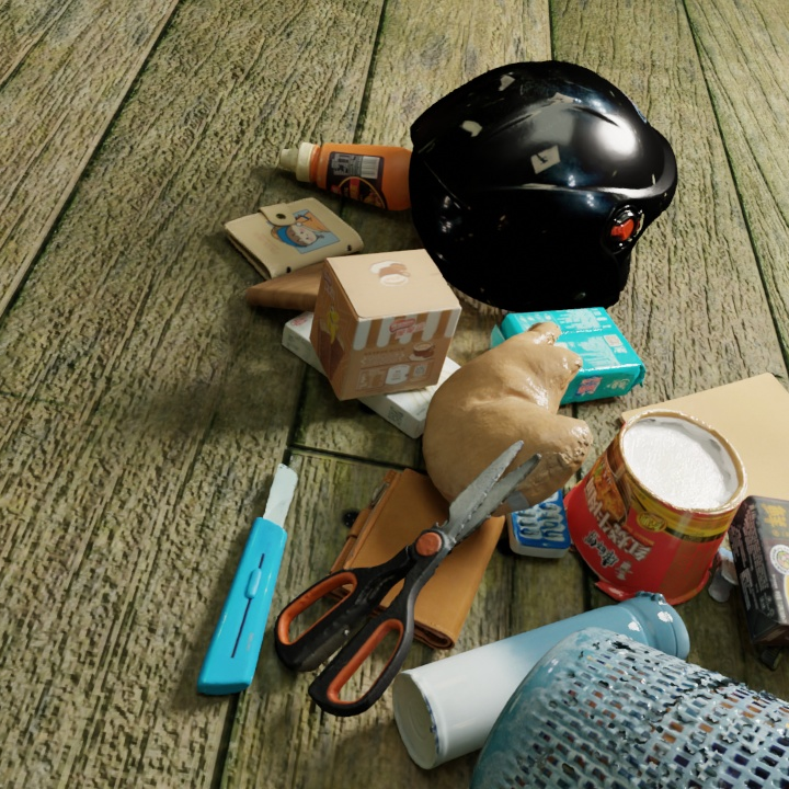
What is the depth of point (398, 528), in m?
0.749
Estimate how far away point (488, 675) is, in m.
0.668
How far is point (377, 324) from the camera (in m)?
0.804
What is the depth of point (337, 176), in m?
1.037
